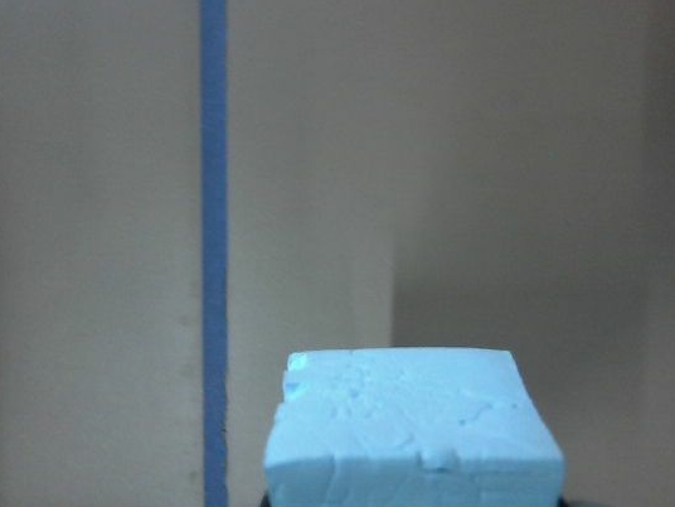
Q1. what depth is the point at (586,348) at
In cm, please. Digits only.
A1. 20.6

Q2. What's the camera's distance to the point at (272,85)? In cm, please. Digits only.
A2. 21.5

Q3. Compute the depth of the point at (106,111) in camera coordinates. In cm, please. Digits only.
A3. 22.6

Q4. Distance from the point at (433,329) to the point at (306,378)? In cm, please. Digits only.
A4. 8.1

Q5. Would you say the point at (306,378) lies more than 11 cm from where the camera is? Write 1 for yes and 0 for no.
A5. 1

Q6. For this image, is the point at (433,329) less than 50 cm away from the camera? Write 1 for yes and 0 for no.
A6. 1

